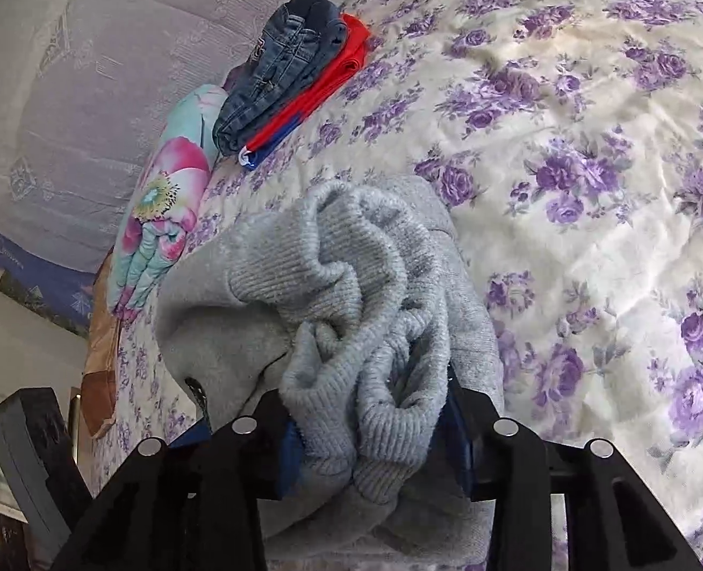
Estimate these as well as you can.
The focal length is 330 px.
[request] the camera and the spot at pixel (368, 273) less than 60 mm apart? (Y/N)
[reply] N
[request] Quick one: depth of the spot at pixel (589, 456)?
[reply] 58 mm
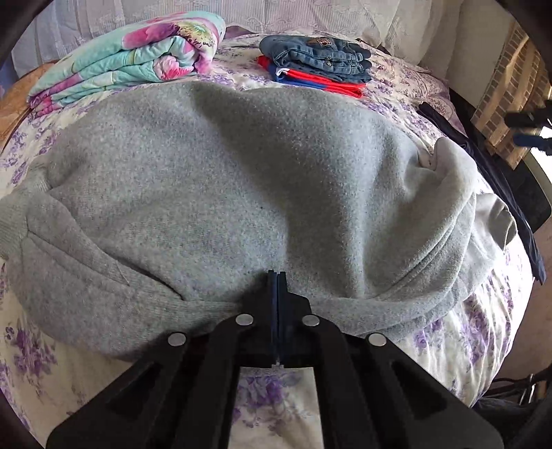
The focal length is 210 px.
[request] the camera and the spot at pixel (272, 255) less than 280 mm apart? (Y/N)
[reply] Y
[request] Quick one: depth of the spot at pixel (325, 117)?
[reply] 126 mm
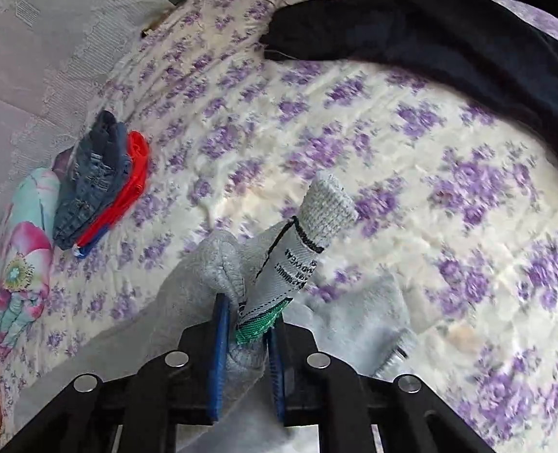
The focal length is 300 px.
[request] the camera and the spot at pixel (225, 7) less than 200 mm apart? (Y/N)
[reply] N
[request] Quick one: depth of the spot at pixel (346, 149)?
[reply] 291 mm
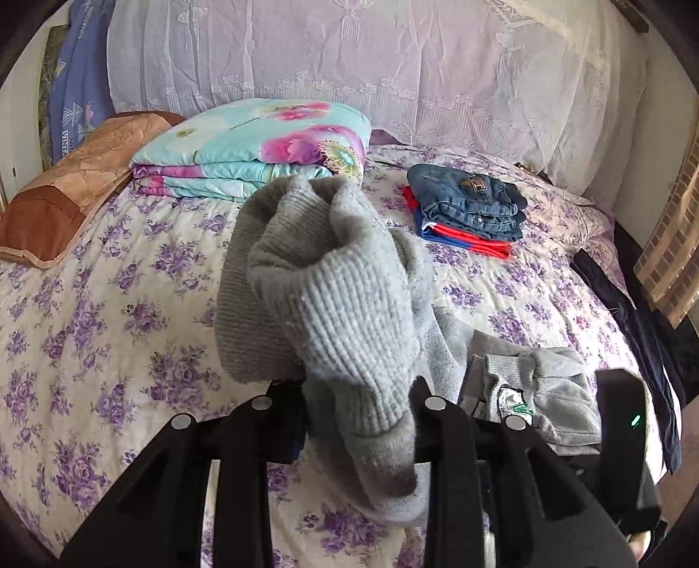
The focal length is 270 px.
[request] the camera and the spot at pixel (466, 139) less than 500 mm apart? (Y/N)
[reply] N
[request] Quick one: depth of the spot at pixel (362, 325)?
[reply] 69 mm
